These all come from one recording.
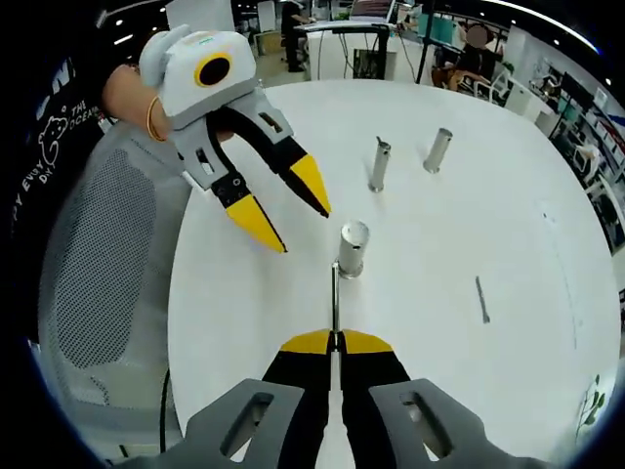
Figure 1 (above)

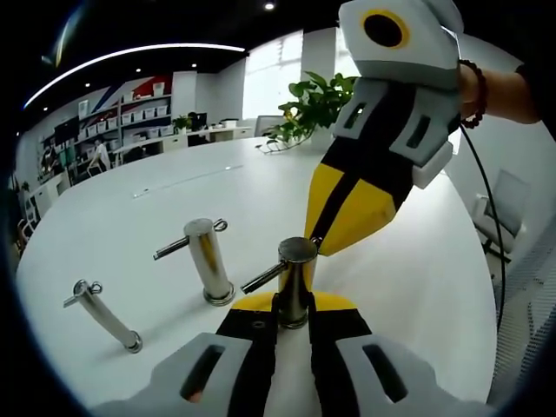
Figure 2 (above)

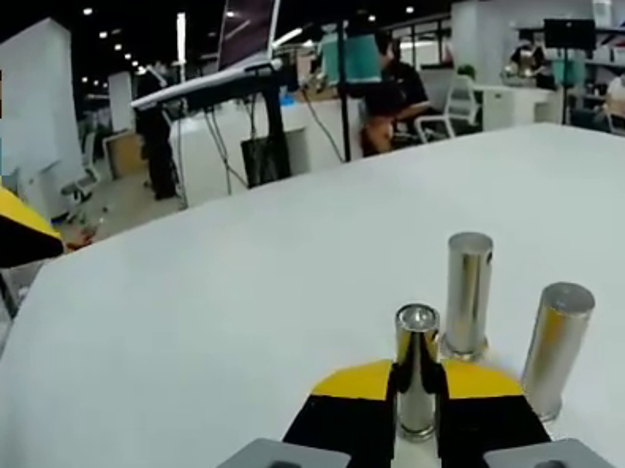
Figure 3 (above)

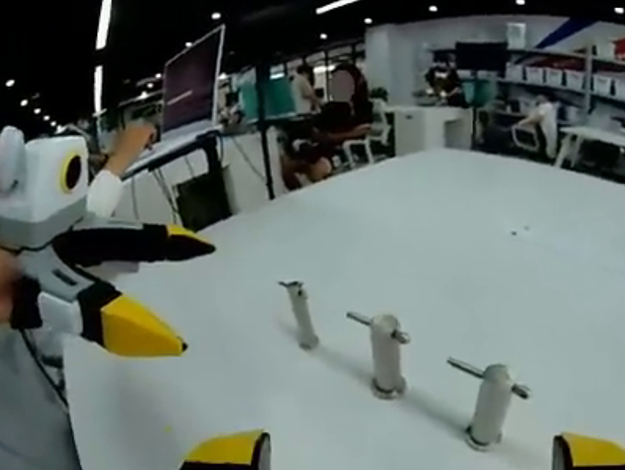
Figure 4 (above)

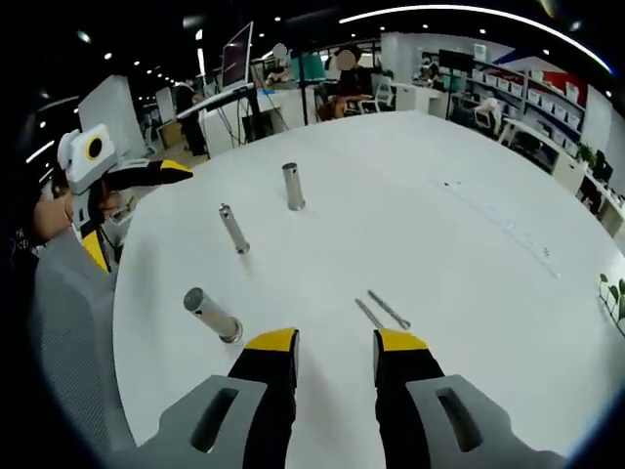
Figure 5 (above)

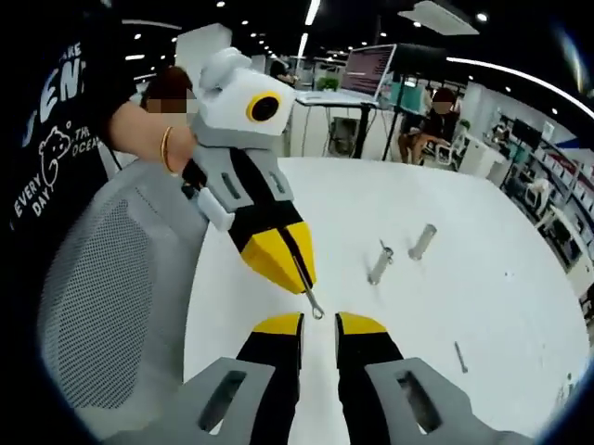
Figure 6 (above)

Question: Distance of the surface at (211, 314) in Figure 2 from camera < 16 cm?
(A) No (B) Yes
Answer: (B) Yes

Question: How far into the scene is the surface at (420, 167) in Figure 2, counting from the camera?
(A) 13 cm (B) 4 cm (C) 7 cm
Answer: (C) 7 cm

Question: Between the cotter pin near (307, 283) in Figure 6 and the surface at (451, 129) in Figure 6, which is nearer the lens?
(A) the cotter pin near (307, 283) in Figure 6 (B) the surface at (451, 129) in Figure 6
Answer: (A) the cotter pin near (307, 283) in Figure 6

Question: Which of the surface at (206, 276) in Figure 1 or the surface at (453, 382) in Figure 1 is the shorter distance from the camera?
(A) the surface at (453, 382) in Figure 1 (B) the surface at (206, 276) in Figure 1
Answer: (A) the surface at (453, 382) in Figure 1

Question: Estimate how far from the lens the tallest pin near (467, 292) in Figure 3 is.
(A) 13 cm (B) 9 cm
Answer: (A) 13 cm

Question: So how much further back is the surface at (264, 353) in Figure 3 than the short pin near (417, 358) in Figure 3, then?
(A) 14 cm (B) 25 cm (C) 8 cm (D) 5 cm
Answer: (C) 8 cm

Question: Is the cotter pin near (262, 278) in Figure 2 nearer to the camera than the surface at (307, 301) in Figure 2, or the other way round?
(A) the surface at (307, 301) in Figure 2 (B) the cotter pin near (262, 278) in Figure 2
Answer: (B) the cotter pin near (262, 278) in Figure 2

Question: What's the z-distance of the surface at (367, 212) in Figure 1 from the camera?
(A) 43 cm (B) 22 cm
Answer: (B) 22 cm

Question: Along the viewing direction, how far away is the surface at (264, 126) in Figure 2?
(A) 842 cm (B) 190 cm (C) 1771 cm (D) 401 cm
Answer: (B) 190 cm

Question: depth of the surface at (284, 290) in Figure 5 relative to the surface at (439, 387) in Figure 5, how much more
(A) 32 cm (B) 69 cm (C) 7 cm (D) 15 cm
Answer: (D) 15 cm

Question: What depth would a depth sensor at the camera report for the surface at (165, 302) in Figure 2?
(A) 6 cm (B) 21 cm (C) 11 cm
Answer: (C) 11 cm

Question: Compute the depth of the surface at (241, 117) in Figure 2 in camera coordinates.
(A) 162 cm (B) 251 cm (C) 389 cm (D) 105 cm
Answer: (C) 389 cm

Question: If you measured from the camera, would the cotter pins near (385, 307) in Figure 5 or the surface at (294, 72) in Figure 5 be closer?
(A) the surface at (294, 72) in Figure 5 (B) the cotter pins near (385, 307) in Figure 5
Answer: (B) the cotter pins near (385, 307) in Figure 5

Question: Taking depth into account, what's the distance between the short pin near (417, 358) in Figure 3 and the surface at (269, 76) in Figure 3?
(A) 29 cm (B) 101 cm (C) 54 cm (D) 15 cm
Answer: (C) 54 cm

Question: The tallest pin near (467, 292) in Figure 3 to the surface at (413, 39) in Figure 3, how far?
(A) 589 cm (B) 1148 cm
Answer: (A) 589 cm

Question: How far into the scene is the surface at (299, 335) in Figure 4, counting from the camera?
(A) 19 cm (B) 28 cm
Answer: (B) 28 cm

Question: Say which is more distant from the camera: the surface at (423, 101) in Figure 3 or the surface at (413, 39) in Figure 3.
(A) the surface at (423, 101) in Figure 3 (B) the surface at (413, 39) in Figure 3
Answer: (B) the surface at (413, 39) in Figure 3

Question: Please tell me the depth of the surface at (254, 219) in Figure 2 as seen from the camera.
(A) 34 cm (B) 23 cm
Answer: (B) 23 cm

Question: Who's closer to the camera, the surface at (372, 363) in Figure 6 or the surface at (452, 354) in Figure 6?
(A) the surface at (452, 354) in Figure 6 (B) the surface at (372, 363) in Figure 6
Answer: (B) the surface at (372, 363) in Figure 6

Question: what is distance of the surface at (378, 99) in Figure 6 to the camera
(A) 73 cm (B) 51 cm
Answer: (B) 51 cm

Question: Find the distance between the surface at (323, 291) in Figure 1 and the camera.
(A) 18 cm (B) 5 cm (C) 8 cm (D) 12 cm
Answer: (A) 18 cm

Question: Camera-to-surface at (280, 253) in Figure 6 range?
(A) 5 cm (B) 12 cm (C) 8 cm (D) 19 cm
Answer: (B) 12 cm

